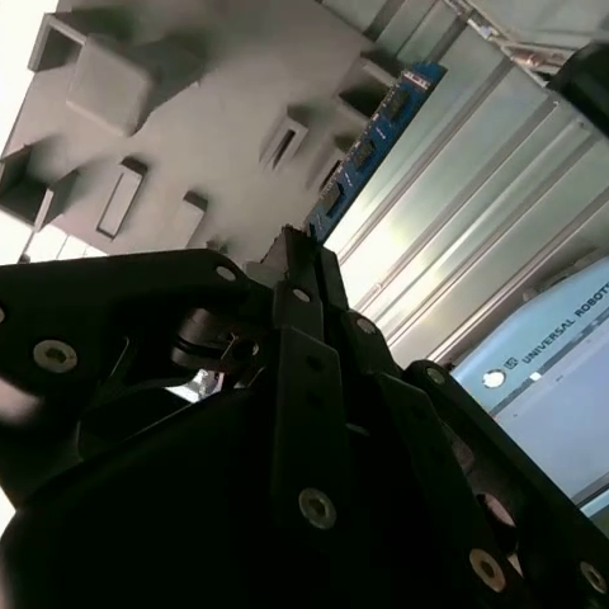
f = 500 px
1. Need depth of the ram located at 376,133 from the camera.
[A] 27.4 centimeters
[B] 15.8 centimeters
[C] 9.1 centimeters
B
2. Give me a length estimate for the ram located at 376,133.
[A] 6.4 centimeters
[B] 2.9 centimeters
A
